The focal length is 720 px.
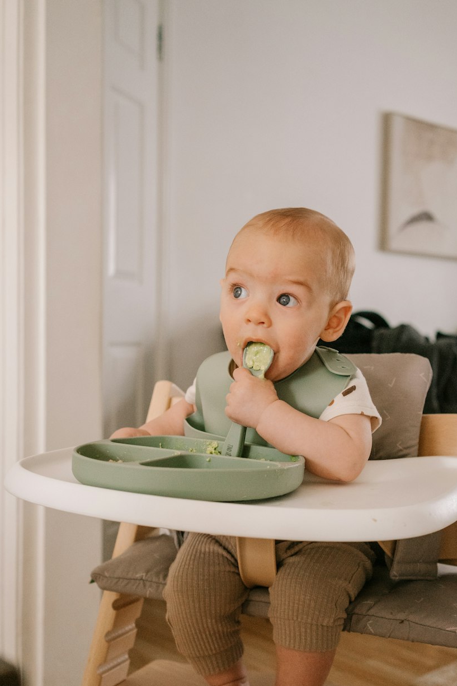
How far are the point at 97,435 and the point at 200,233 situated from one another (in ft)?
4.70

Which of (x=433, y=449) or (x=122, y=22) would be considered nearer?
(x=433, y=449)

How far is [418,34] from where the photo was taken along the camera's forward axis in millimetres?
3566

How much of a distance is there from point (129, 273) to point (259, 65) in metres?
1.05

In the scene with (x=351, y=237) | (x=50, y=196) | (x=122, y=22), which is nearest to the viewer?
(x=50, y=196)

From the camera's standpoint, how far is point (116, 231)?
2391 mm

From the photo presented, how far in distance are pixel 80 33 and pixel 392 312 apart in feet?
7.84

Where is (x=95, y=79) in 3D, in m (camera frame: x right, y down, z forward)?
(-0.25, -0.50, 1.39)

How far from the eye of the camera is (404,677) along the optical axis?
167 cm

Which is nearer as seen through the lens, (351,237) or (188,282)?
(188,282)

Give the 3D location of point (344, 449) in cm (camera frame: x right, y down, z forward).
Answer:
(12, 11, 77)

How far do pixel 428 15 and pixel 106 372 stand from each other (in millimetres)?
2556

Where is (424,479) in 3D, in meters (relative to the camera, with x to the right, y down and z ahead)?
(0.22, 0.15, 0.78)

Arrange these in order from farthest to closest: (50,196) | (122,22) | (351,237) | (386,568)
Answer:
(351,237)
(122,22)
(50,196)
(386,568)

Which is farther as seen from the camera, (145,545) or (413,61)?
(413,61)

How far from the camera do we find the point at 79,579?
1.40 m

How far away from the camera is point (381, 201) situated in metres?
3.40

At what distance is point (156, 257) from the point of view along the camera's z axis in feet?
8.48

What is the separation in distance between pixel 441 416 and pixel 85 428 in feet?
2.27

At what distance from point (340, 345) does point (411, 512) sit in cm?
202

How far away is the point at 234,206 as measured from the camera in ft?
9.18

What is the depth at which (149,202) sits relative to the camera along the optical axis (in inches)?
101

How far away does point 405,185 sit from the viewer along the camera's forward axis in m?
3.46
